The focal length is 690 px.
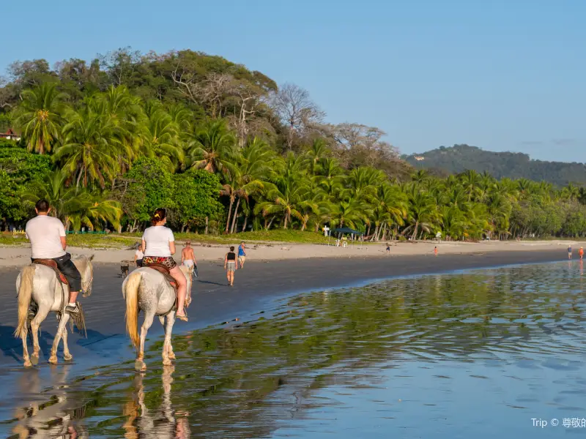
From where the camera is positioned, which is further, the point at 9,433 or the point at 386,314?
the point at 386,314

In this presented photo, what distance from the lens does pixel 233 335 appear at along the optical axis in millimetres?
14112

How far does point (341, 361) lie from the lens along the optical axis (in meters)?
11.2

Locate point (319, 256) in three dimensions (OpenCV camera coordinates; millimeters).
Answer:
(1865, 2581, 48059)

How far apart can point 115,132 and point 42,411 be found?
5033 centimetres

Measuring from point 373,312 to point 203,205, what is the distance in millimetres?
47247

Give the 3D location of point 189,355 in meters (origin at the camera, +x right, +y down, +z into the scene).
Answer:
(-1.75, 2.30, 11.65)

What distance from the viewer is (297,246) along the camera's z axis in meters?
57.2

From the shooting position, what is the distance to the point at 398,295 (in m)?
23.9

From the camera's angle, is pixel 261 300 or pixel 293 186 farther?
pixel 293 186

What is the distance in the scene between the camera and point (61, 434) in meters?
6.81

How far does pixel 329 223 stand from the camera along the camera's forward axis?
7943 cm

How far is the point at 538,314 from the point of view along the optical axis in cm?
1860

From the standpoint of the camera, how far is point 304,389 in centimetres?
911

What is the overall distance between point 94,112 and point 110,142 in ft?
18.4

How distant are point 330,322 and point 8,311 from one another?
729cm

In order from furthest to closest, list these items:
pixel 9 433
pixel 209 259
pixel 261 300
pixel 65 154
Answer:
pixel 65 154 → pixel 209 259 → pixel 261 300 → pixel 9 433

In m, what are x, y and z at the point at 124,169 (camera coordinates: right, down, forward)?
(-15.17, -4.53, 62.19)

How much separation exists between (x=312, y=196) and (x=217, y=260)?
3874cm

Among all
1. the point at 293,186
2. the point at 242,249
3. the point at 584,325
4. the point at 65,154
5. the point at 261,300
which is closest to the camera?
the point at 584,325

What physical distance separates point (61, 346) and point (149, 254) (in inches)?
107

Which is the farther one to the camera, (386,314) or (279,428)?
(386,314)

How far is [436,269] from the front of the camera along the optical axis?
4186cm
